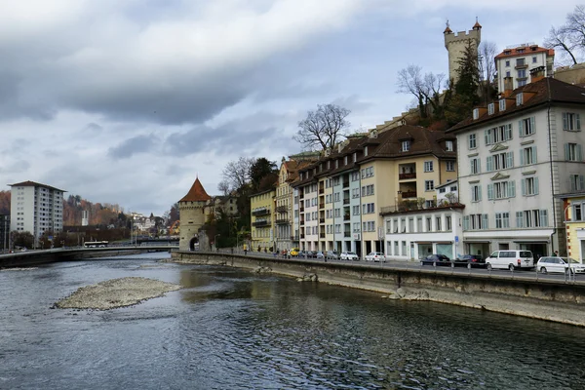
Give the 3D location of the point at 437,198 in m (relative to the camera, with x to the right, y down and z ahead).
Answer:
(16.55, 0.39, 59.69)

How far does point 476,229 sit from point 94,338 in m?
35.7

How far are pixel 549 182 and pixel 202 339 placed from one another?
30092 millimetres

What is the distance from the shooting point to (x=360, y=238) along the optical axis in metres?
70.2

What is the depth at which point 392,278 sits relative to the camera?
44469 millimetres

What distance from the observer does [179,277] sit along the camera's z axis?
74688 mm

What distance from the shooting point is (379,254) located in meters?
60.0

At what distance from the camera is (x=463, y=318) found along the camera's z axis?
31984mm

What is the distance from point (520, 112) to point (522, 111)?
0.29 m

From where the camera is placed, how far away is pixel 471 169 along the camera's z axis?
167 ft

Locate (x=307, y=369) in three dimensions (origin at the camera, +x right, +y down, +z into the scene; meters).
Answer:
(0.65, 7.50, 22.50)

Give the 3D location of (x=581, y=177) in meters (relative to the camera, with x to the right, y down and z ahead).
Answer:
(23.51, -1.39, 42.47)

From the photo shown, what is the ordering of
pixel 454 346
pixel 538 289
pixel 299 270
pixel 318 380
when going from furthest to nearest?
pixel 299 270
pixel 538 289
pixel 454 346
pixel 318 380

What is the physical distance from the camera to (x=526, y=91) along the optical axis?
1796 inches

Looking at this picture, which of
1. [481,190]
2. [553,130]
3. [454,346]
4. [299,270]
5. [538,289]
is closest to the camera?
[454,346]

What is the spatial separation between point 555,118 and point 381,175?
26212 millimetres

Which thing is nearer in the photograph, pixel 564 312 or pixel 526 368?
pixel 526 368

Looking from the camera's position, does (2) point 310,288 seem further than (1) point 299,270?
No

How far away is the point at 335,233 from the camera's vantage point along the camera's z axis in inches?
3063

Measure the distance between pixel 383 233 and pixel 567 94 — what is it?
2701cm

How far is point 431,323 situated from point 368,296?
13.0m

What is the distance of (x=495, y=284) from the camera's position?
110 feet
